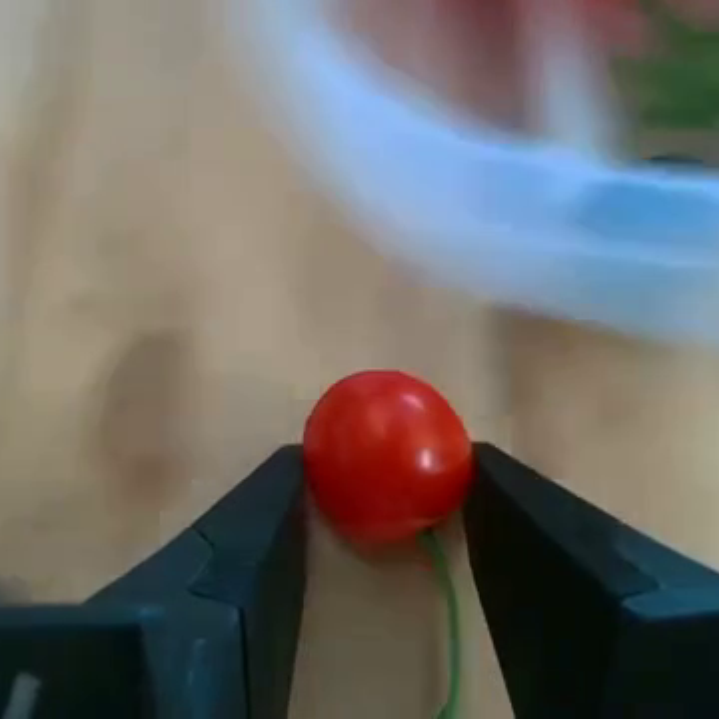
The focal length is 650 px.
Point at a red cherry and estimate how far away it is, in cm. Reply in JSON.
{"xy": [384, 438], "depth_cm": 9.5}
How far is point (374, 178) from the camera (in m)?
0.14
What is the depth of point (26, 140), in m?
0.14
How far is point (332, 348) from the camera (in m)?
0.12
